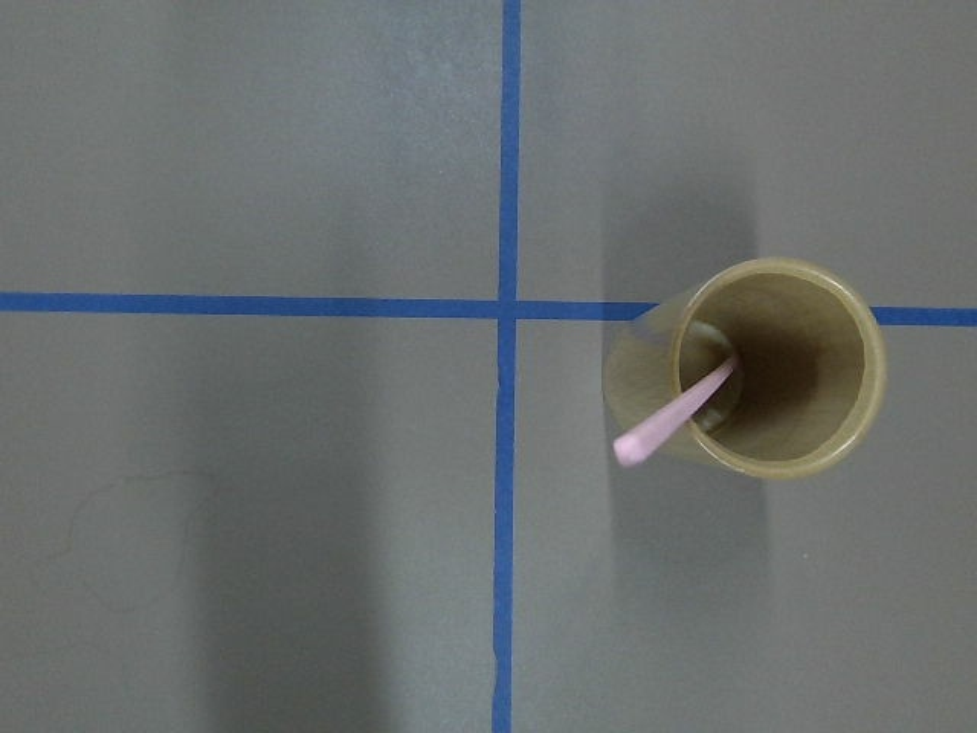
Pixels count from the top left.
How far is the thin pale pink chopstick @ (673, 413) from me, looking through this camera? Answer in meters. 0.226
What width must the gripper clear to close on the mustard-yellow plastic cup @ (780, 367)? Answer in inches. 3.1
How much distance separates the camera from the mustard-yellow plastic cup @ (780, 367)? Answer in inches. 13.5
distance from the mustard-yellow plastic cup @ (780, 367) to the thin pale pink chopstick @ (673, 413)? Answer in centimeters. 14.2
